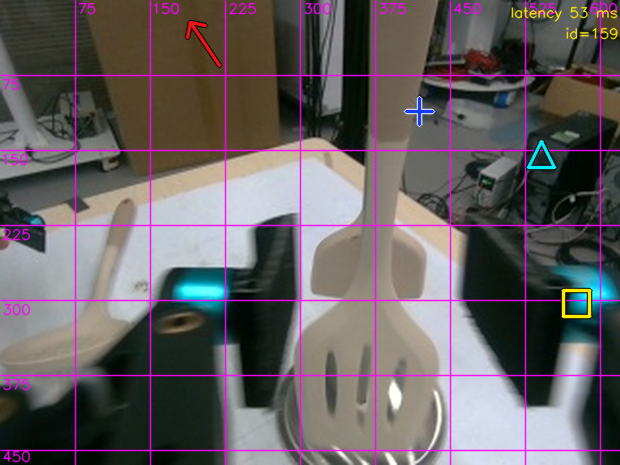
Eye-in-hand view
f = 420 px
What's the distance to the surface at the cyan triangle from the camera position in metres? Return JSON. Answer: {"result_m": 1.52}
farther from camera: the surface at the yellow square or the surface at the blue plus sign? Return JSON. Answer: {"result": "surface at the blue plus sign"}
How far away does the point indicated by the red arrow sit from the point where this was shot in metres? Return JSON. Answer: {"result_m": 1.74}
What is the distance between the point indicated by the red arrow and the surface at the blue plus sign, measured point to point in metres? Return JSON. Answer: {"result_m": 1.50}
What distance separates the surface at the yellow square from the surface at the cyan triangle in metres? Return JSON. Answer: {"result_m": 1.70}
